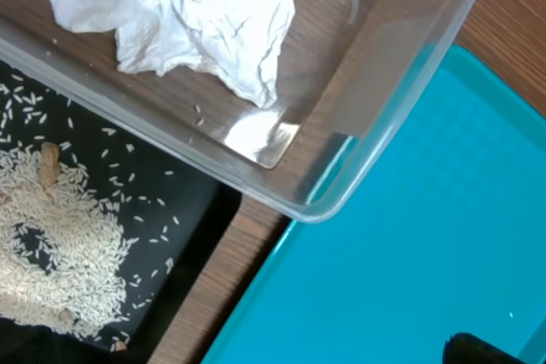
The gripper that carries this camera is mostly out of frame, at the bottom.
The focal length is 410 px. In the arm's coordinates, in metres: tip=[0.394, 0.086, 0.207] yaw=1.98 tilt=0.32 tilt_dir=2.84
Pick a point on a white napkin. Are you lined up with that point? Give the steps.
White napkin: at (203, 25)
Spot straight below the gripper: (189, 191)
Error right in the picture: about 0.010 m
Error up in the picture: about 0.111 m
Picture right, in the arm's axes = (cos(yaw), sin(yaw)) = (cos(1.98), sin(1.98)) = (-0.398, 0.917)
Picture up, in the arm's axes = (-sin(yaw), cos(yaw)) = (-0.917, -0.398)
Move = error right * picture right + error up * picture up = 0.010 * (-0.398, 0.917) + 0.111 * (-0.917, -0.398) = (-0.106, -0.035) m
Goal = tip + move = (0.394, 0.086) + (-0.106, -0.035) = (0.288, 0.051) m
Distance to move = sqrt((-0.106)^2 + (-0.035)^2) = 0.112 m
Lined up (within 0.02 m)? 0.112 >= 0.02, so no
